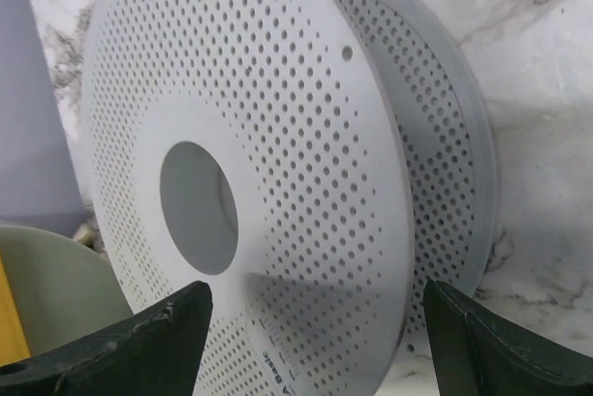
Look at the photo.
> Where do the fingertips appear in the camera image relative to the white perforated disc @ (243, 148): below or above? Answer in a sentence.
The fingertips appear below the white perforated disc @ (243, 148) in the camera image.
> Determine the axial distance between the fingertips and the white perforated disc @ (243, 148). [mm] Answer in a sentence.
Depth-wise, along the approach, the white perforated disc @ (243, 148) lies in front of the fingers by 30 mm.
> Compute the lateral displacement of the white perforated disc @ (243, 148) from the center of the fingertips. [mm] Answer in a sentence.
The sideways correction needed to align the end effector with the white perforated disc @ (243, 148) is 24 mm left.
